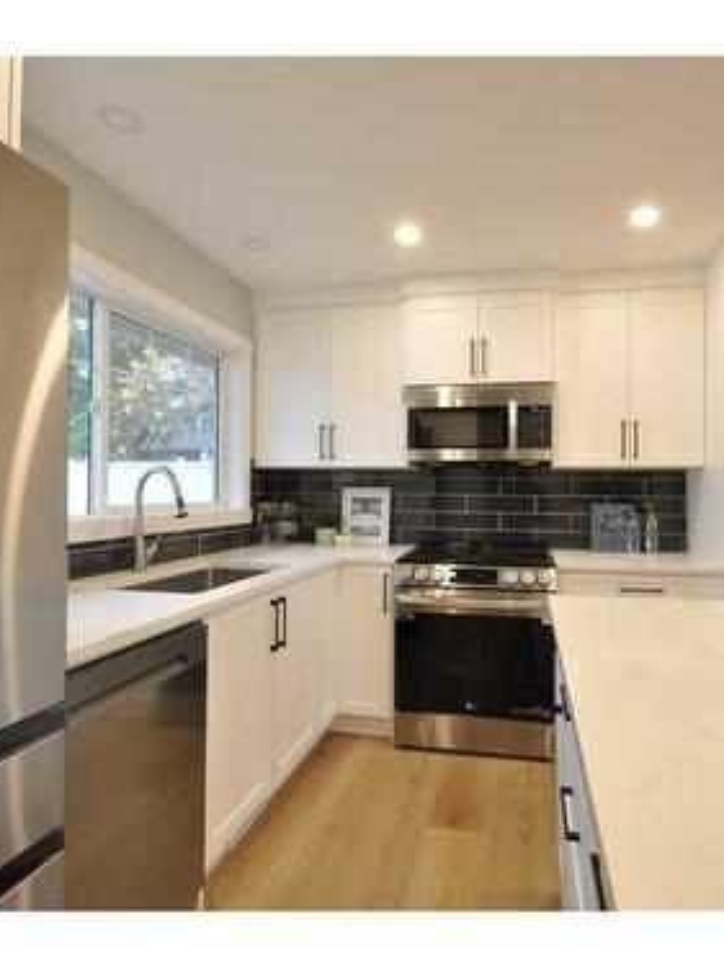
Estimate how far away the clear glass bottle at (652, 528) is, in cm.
303.7
